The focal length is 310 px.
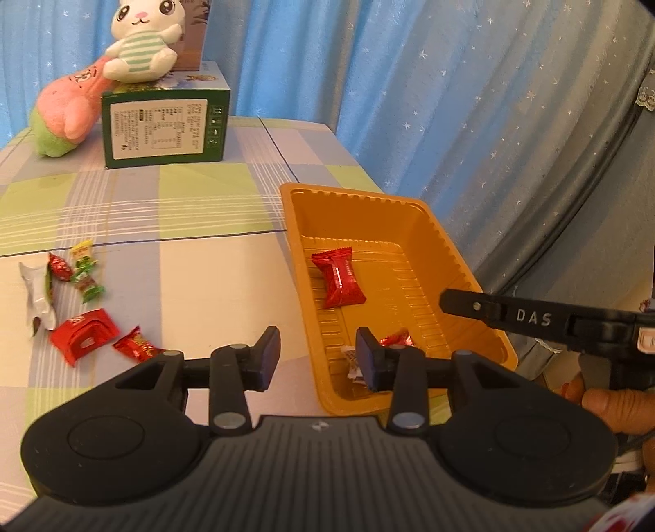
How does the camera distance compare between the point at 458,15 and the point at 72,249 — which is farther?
the point at 458,15

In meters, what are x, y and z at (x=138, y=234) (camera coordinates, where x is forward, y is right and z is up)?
(0.326, -0.219, 0.030)

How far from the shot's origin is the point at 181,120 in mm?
398

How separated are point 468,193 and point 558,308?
1.00m

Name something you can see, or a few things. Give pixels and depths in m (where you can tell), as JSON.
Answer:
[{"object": "green box", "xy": [164, 127], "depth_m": 0.393}, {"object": "plush rabbit", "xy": [142, 50], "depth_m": 0.312}, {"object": "large red candy", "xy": [338, 283], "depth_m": 0.322}, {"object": "red pack", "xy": [84, 334], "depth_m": 0.207}, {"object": "pink plush", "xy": [70, 107]}, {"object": "small red candy", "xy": [396, 340]}]

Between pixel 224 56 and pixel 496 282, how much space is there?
1.35 metres

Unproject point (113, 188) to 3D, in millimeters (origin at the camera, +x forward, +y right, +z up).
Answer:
(367, -302, 105)

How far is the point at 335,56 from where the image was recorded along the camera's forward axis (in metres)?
0.60

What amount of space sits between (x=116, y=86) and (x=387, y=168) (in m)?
0.74

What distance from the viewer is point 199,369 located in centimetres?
9.0

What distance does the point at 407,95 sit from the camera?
72.0cm

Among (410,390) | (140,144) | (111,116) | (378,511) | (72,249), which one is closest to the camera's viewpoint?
(378,511)

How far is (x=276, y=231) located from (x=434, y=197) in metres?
0.80

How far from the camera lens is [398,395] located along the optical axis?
2.81 inches

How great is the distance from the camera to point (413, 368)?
86 millimetres

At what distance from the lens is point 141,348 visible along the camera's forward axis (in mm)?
225

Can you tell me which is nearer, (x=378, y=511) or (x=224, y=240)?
(x=378, y=511)

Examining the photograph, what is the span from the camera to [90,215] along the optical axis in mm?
320
